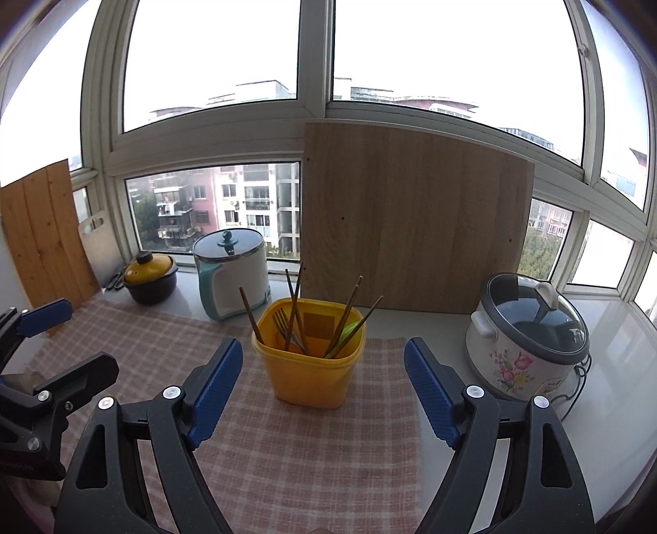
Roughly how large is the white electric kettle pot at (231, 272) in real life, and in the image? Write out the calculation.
True size ≈ 18.9 cm
Edges: (226, 229), (240, 314)
Apparent size = sqrt((240 - 226)^2 + (314 - 229)^2) = 86 px
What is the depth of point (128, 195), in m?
0.65
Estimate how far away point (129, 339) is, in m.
0.44
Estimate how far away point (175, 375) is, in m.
0.39
